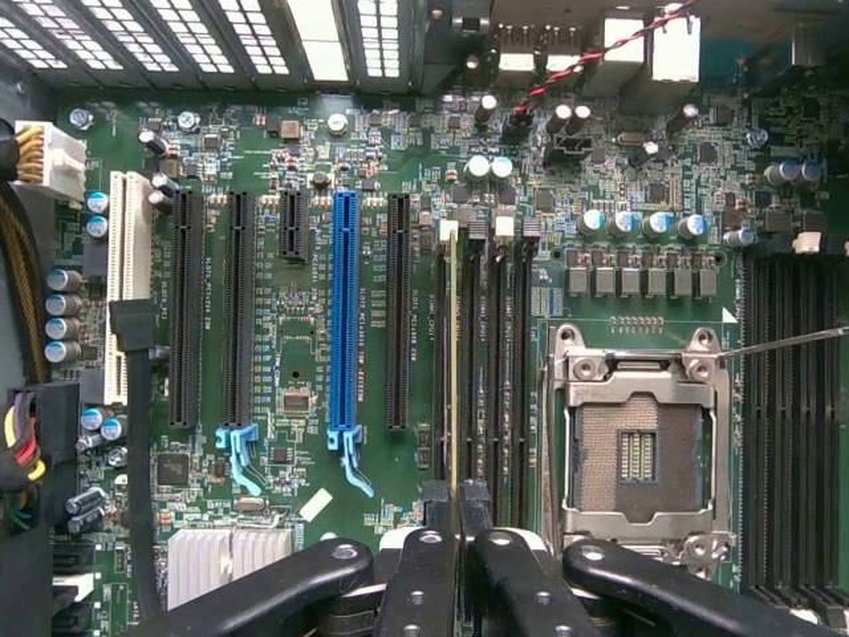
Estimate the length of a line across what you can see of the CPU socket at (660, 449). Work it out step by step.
True size ≈ 6.7 cm
Edge pixels: (564, 453), (728, 447)
Apparent size = √((728 - 564)² + (453 - 447)²) = 164 px
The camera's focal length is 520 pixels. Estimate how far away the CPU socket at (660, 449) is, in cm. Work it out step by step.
Distance from the camera = focal length · true size / apparent size = 520 · 6.7 / 164 = 21.2 cm
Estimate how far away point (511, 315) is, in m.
0.206
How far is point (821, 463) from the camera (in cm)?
20.9
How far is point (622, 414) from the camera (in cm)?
20.5
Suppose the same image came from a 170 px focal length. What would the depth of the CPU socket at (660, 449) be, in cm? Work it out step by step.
Distance from the camera = focal length · true size / apparent size = 170 · 6.7 / 164 = 6.9 cm
